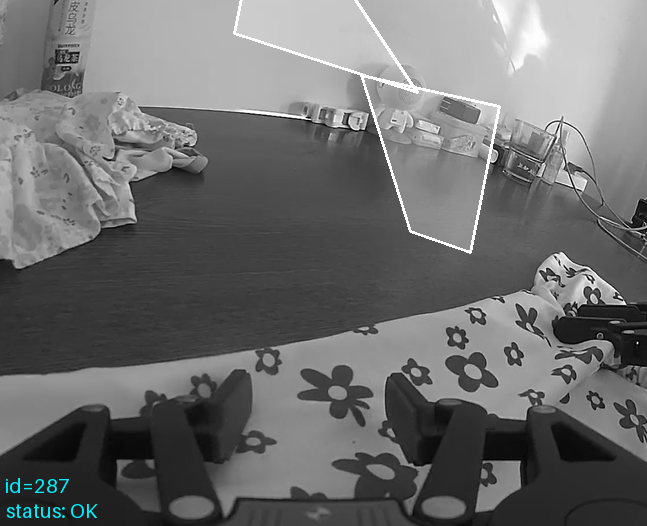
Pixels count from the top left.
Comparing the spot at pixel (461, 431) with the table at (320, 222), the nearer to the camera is the spot at pixel (461, 431).
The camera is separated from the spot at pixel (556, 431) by 8 cm.
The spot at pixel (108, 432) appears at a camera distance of 8 cm.
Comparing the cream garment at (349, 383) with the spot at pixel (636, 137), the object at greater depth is the spot at pixel (636, 137).
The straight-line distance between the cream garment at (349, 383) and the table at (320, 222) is 19 cm.
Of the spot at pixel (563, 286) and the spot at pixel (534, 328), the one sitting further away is the spot at pixel (563, 286).
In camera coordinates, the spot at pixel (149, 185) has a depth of 32 cm.
